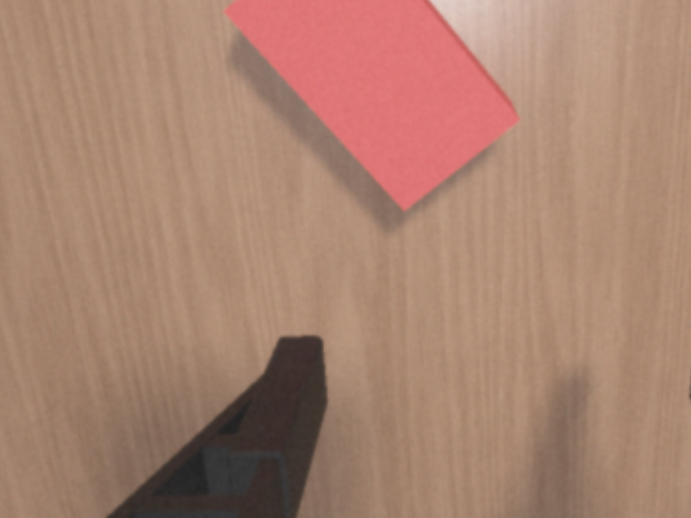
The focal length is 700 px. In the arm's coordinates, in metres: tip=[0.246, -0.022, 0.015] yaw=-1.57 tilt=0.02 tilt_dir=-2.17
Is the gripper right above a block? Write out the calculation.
Block: at (374, 58)
Where the gripper would land: (487, 240)
Gap right in the image ≈ -0.027 m
Gap up in the image ≈ 0.055 m
Image right, in the arm's axes = (cos(yaw), sin(yaw)) = (cos(-1.57), sin(-1.57)) = (0.001, -1.000)
Image up, in the arm's axes = (-sin(yaw), cos(yaw)) = (1.000, 0.001)
Move = gap right * image right + gap up * image up = -0.027 * (0.001, -1.000) + 0.055 * (1.000, 0.001) = (0.055, 0.027) m
Goal = tip + move = (0.246, -0.022) + (0.055, 0.027) = (0.301, 0.005) m
Length of the move = sqrt(0.055^2 + 0.027^2) = 0.061 m
Lined up (within 0.02 m)? 0.061 >= 0.02, so no
